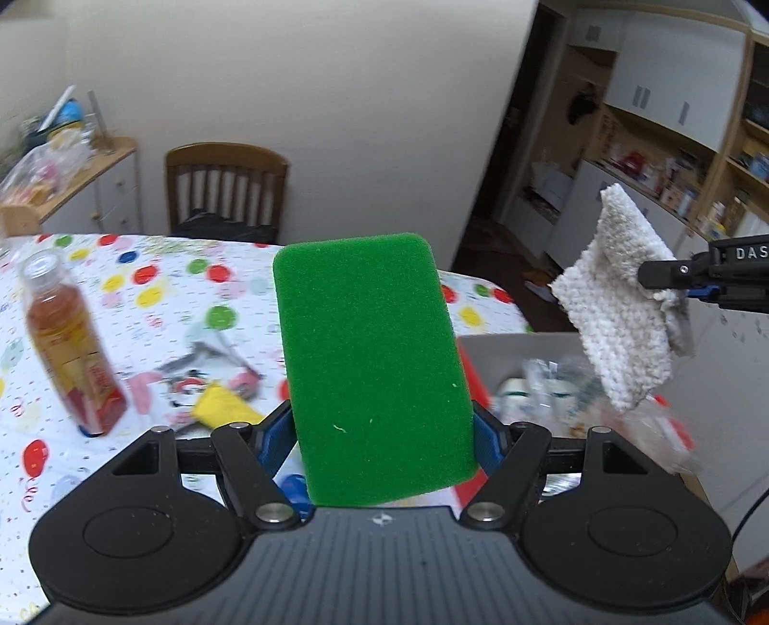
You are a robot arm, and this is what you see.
The distance between the lens and the green sponge is 4.7 inches.
The distance between the lens and the yellow cloth is 12.0 inches.
The Euclidean distance from the yellow cloth at (217, 406) to the green sponge at (380, 400) measures 9.7 inches.
The physical width of the green sponge comes out to 2.4 inches.
